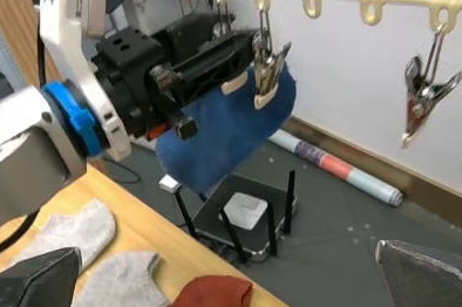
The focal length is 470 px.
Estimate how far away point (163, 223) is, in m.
0.496
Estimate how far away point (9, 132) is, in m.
0.239
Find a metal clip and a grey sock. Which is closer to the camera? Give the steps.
Metal clip: at (422, 95), depth ≈ 22.8 cm
Grey sock: at (117, 302), depth ≈ 42.7 cm
Depths: 22.8 < 42.7
Closer: metal clip
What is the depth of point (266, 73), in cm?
29.5
